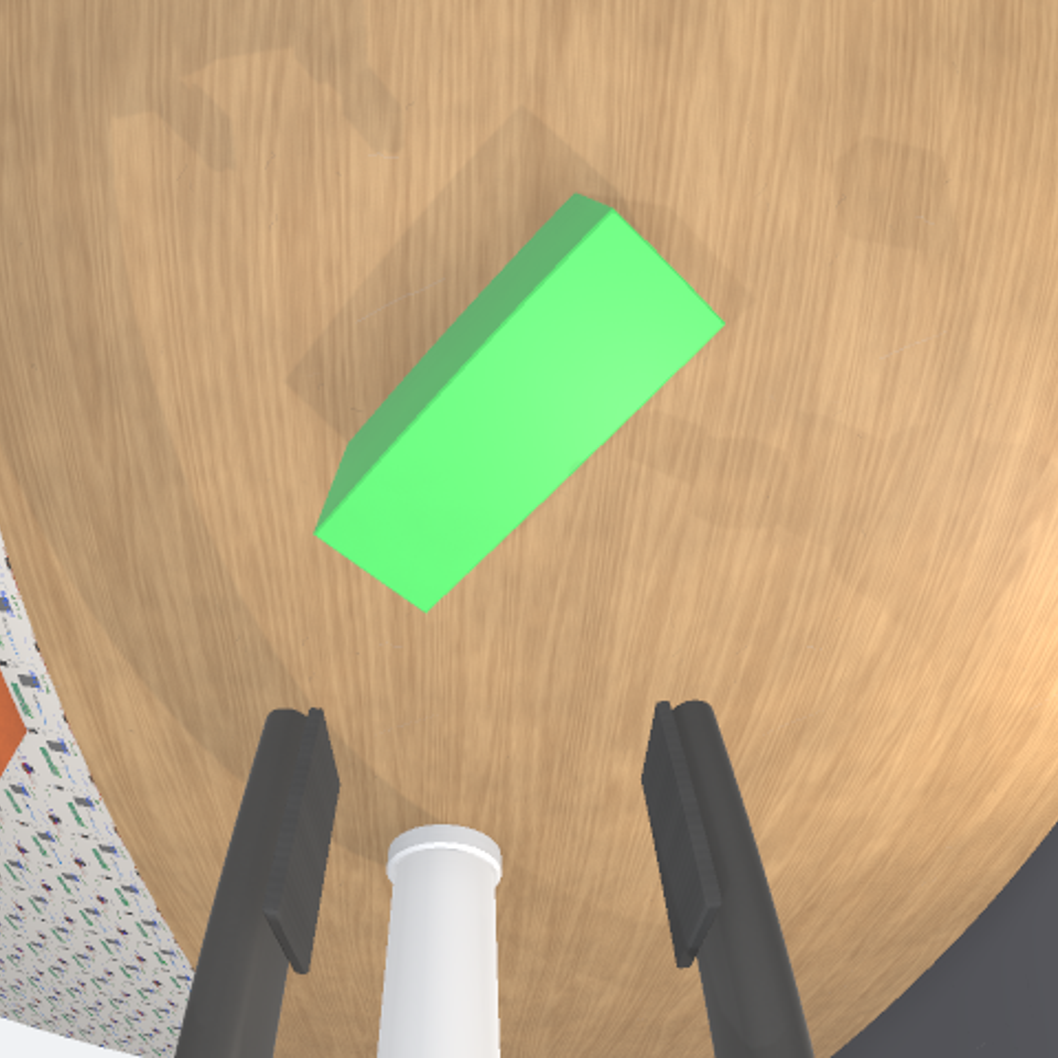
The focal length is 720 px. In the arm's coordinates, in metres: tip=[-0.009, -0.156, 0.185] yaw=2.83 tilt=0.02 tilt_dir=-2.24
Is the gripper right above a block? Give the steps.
Block: pixel (512, 402)
Where the gripper would land: (481, 424)
Offset right in the picture ~ 0.012 m
Offset up in the picture ~ 0.008 m
Picture right, in the arm's axes = (cos(yaw), sin(yaw)) = (cos(2.83), sin(2.83)) = (-0.952, 0.307)
Picture up, in the arm's axes = (-sin(yaw), cos(yaw)) = (-0.307, -0.952)
Move = offset right * picture right + offset up * picture up = 0.012 * (-0.952, 0.307) + 0.008 * (-0.307, -0.952) = (-0.014, -0.004) m
New position = tip + move = (-0.009, -0.156) + (-0.014, -0.004) = (-0.023, -0.160) m
Length of the move = sqrt((-0.014)**2 + (-0.004)**2) = 0.015 m
Lined up (within 0.02 m)? 0.015 < 0.02, so yes
